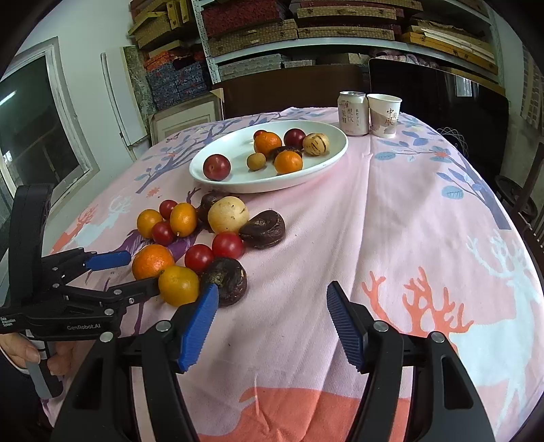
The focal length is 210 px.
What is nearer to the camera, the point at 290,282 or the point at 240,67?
the point at 290,282

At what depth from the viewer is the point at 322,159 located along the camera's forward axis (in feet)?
0.981

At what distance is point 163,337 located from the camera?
0.065 meters

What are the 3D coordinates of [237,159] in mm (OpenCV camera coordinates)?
(-64, -130, 356)

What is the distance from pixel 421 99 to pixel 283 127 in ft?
2.986

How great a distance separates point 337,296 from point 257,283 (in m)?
0.090

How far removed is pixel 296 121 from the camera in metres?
0.386

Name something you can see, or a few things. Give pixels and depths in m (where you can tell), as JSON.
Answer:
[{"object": "white plate", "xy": [326, 160]}, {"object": "big mandarin", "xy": [152, 261], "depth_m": 0.170}, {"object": "paper cup", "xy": [384, 114], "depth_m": 0.311}, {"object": "dark fruit", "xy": [227, 280], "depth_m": 0.159}, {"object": "drink can", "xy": [353, 113], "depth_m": 0.337}]

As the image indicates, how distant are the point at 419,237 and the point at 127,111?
172.4 centimetres

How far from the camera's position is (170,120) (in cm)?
118.3

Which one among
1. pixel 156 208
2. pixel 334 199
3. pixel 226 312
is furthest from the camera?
pixel 156 208

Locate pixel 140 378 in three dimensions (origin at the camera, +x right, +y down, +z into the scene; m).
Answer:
(-0.111, 0.122, 0.116)

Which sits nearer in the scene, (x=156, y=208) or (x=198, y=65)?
(x=156, y=208)

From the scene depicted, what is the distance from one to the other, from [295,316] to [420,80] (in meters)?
1.186

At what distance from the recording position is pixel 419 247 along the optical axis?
6.35 inches

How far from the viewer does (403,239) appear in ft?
0.563

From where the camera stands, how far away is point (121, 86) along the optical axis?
912 mm

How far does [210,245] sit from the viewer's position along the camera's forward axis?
8.60 inches
